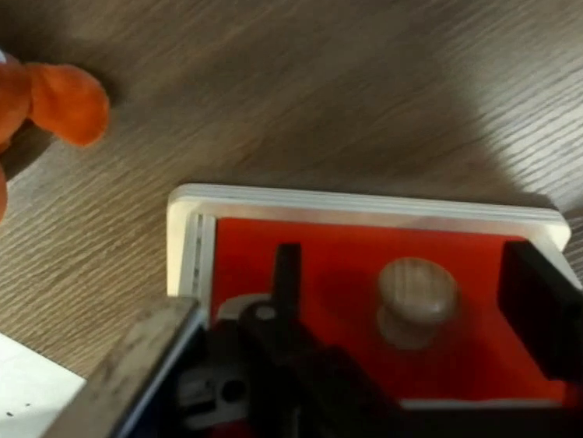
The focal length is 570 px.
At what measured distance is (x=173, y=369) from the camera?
105 mm

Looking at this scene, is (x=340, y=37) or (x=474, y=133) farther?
(x=474, y=133)

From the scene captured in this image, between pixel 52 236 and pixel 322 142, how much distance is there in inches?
4.26

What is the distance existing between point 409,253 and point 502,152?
0.048 metres

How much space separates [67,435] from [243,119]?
11.8 cm

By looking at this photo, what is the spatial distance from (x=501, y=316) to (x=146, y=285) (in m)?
0.138

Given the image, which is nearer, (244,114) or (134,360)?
(134,360)

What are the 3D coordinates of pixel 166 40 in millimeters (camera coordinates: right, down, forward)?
(-36, -52, 167)

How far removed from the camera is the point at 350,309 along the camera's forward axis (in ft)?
0.565

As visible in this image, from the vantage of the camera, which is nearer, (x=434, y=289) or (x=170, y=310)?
(x=170, y=310)

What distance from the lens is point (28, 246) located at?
8.67 inches

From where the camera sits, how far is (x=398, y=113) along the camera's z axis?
183mm

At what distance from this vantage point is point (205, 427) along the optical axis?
114 mm

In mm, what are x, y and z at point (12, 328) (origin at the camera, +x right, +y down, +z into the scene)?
(-120, 47, 250)

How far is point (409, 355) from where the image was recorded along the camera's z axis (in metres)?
0.163

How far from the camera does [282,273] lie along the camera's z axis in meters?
0.149

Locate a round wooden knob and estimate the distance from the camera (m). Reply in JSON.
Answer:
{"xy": [419, 294], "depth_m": 0.155}

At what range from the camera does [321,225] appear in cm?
19.9
